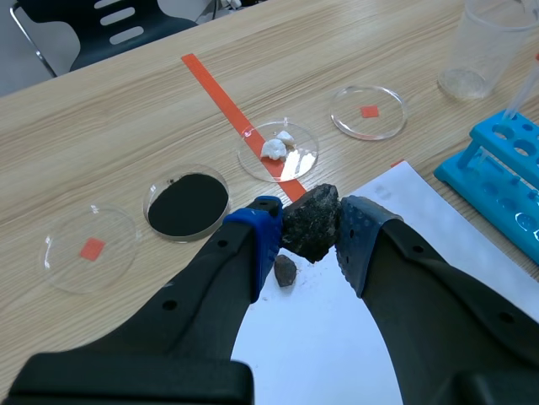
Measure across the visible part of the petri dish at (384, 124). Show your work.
True size ≈ 9.3 cm
Edges: (330, 113), (407, 113)
Apparent size = 407 - 330 = 77 px
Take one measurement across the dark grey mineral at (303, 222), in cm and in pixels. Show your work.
True size ≈ 2.4 cm
Edges: (283, 221), (338, 224)
Apparent size = sqrt((338 - 283)^2 + (224 - 221)^2) = 55 px
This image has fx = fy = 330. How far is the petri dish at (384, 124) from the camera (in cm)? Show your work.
Depth = focal length * true size / apparent size = 330 * 9.3 / 77 = 39.9 cm
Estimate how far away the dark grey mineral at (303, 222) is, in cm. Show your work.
Depth = focal length * true size / apparent size = 330 * 2.4 / 55 = 14.4 cm
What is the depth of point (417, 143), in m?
0.38
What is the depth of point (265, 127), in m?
0.40
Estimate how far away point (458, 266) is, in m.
0.30
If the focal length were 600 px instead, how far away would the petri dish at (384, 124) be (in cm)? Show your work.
Depth = focal length * true size / apparent size = 600 * 9.3 / 77 = 72.5 cm
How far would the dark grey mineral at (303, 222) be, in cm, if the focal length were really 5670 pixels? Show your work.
Depth = focal length * true size / apparent size = 5670 * 2.4 / 55 = 247.4 cm
